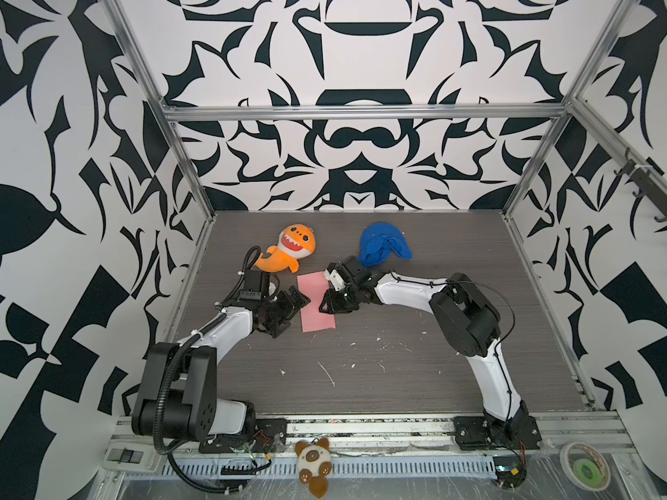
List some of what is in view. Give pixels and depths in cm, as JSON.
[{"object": "small electronics board", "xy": [511, 472], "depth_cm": 71.3}, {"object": "brown white plush toy", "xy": [314, 459], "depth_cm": 69.6}]
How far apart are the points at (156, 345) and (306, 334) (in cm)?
50.1
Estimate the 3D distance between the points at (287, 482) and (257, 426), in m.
0.136
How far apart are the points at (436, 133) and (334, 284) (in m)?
0.597
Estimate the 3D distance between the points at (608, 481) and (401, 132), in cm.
102.3
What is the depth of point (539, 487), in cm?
69.5
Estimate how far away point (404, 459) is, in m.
0.724
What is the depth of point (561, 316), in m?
0.983
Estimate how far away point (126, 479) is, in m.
0.701
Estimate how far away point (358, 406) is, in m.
0.804
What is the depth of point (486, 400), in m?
0.663
